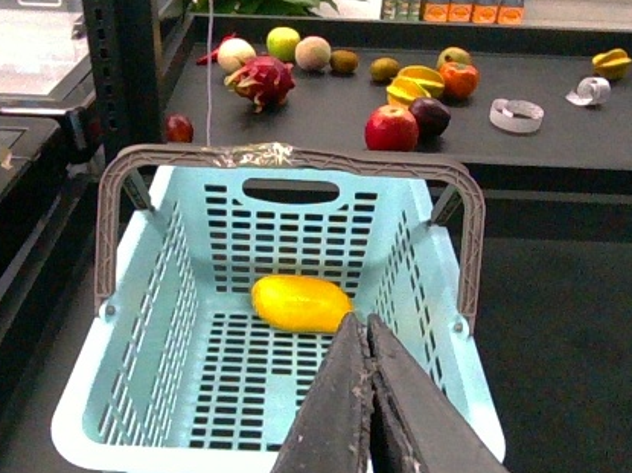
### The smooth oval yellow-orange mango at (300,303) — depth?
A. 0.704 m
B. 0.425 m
A. 0.704 m

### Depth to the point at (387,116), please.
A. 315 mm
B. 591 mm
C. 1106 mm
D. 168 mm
C. 1106 mm

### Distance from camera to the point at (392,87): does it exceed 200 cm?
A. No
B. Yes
A. No

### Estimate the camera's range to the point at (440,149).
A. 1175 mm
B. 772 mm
A. 1175 mm

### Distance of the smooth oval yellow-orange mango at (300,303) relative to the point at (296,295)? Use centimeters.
1.1 cm

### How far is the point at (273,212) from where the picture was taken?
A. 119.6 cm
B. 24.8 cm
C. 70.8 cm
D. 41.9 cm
C. 70.8 cm

